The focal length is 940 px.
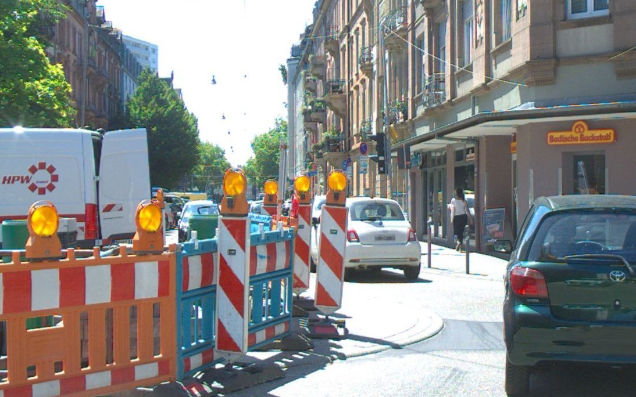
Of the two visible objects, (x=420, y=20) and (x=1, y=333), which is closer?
(x=1, y=333)

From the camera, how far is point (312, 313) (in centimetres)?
1120

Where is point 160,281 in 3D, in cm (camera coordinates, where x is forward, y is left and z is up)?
(698, 115, -58)

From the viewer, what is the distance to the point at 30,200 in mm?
16140

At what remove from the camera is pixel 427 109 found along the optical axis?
3576 cm

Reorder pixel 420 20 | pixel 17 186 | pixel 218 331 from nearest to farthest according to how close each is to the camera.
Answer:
pixel 218 331 < pixel 17 186 < pixel 420 20

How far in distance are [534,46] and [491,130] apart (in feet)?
8.47

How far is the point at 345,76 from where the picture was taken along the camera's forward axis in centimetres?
6932

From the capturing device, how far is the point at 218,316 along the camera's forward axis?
312 inches

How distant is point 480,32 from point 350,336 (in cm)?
2010

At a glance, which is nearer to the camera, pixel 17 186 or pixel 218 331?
pixel 218 331

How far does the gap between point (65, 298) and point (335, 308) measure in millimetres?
5933

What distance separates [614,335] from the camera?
6.48m

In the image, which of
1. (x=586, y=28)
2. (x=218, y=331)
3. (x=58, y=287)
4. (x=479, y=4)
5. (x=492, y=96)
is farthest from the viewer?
(x=479, y=4)

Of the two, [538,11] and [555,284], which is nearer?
[555,284]

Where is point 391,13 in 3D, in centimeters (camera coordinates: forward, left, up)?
(4475, -353, 848)

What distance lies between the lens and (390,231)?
55.6ft

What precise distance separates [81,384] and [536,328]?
3.20m

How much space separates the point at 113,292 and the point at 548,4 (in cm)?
1596

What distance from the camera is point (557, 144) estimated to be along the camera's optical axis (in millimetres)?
20452

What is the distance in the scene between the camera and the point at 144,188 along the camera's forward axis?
1626 centimetres

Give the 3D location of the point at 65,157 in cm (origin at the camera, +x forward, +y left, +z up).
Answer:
(1625, 427, 67)

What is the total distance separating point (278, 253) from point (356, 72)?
52.6 m
